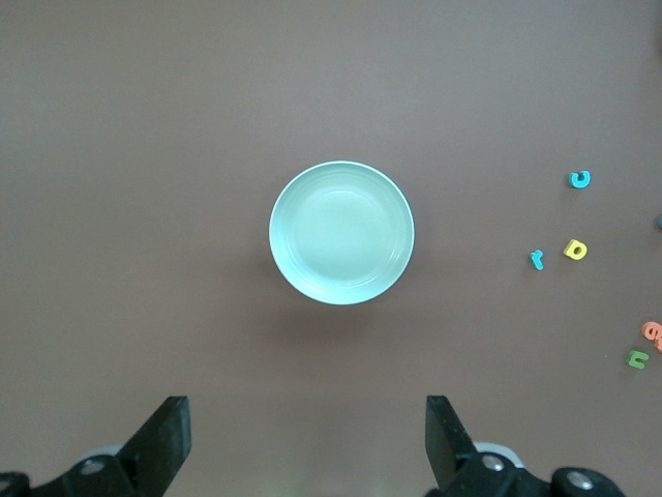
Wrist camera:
the green plate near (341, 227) separation from fingertips: 41 centimeters.
